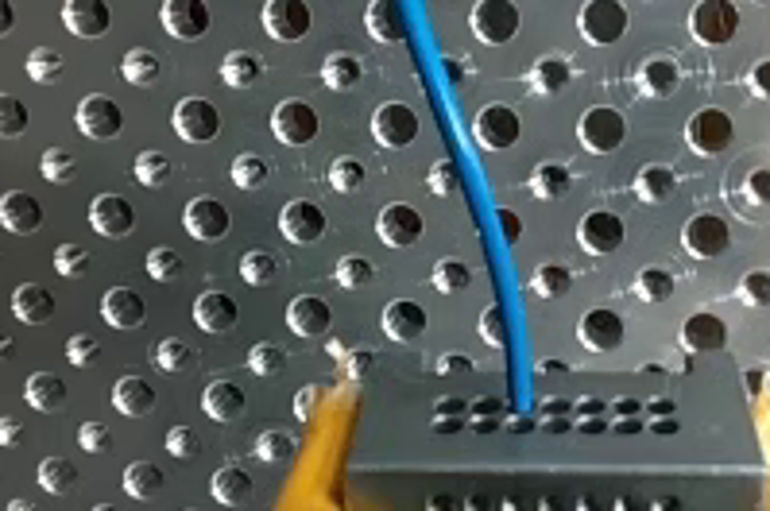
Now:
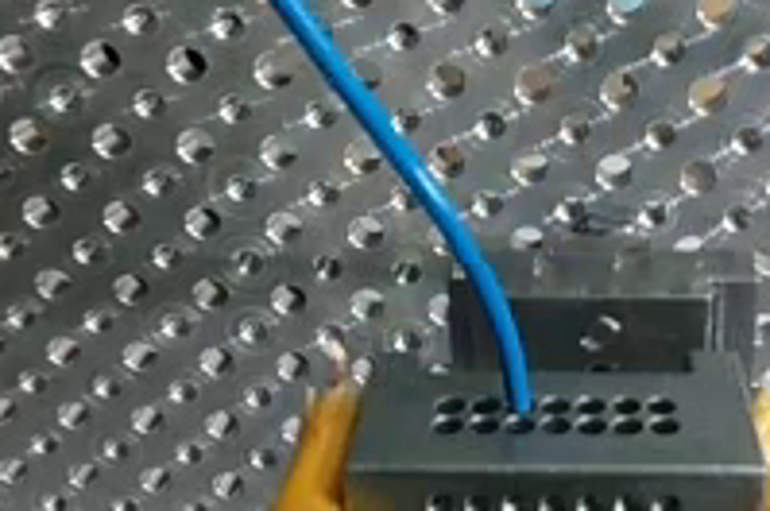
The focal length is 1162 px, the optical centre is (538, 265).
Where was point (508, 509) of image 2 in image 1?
moved
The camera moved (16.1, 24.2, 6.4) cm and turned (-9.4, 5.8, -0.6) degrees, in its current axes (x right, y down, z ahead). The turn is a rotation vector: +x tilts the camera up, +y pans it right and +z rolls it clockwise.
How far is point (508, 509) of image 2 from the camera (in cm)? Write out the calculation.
Match in image 1: it moved, so can't triangulate
Estimated depth: about 11.6 cm
